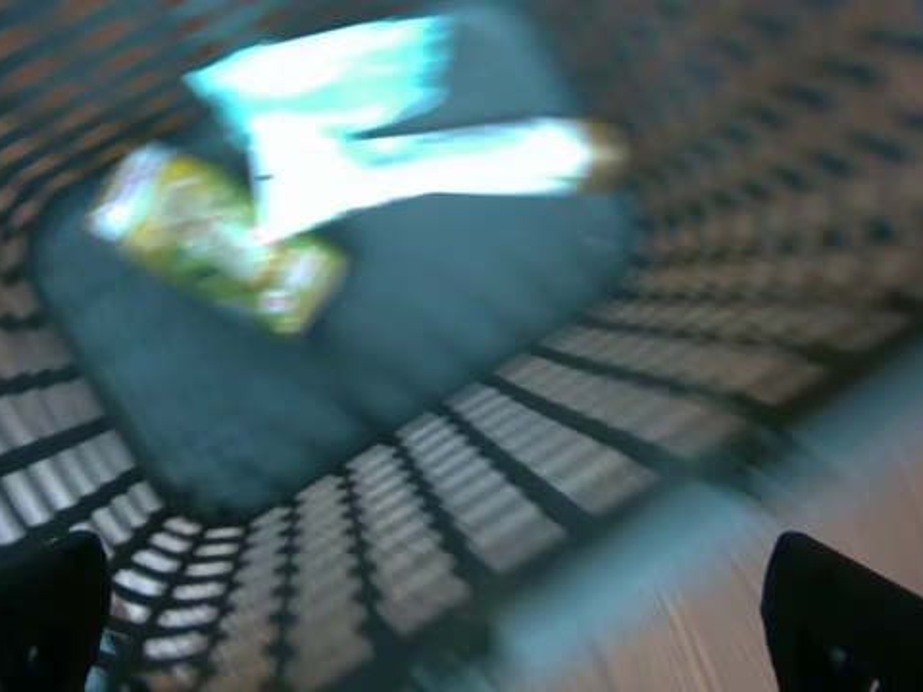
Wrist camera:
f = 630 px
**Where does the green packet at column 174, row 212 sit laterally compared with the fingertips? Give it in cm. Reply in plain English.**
The left/right gap between the gripper fingers and the green packet at column 174, row 212 measures 14.4 cm left.

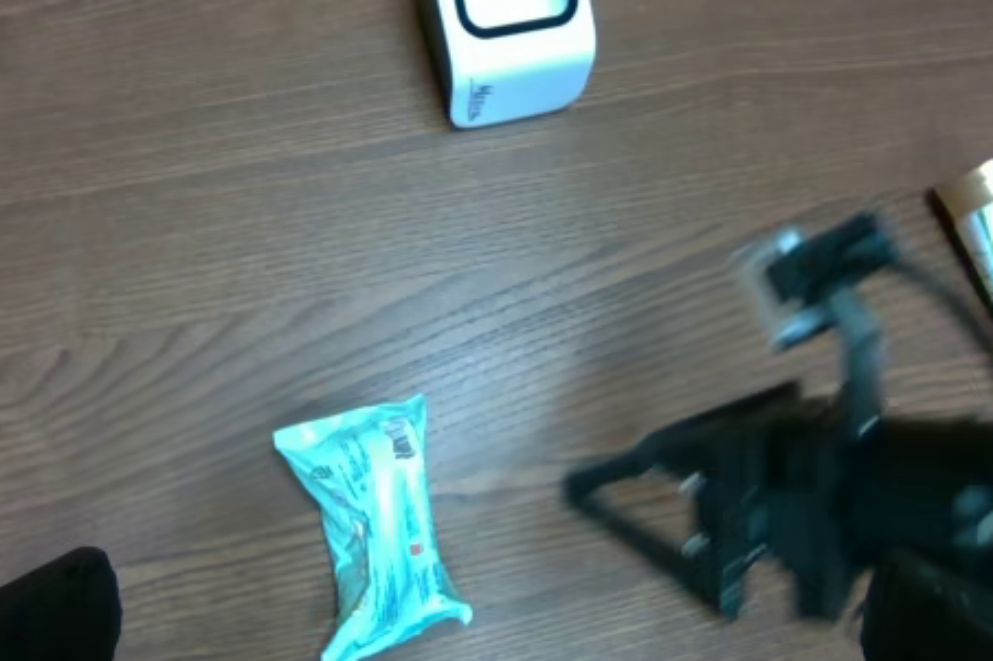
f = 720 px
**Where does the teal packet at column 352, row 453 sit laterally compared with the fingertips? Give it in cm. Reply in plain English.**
The left/right gap between the gripper fingers and the teal packet at column 352, row 453 measures 6.7 cm left.

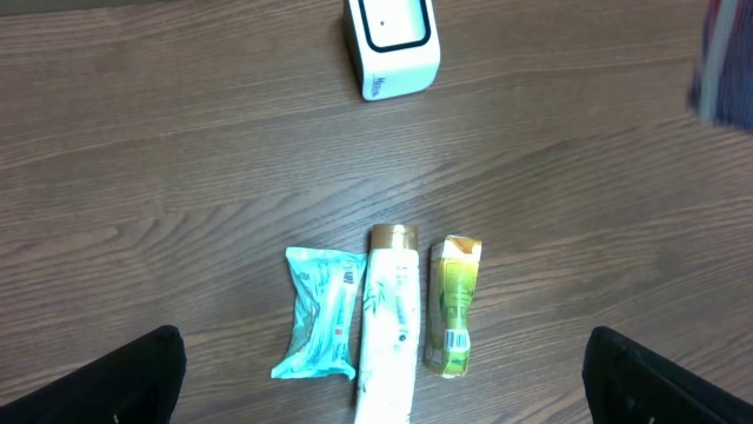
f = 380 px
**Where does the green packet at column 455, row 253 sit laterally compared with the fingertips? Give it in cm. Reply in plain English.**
The left/right gap between the gripper fingers and the green packet at column 455, row 253 measures 7.6 cm right.

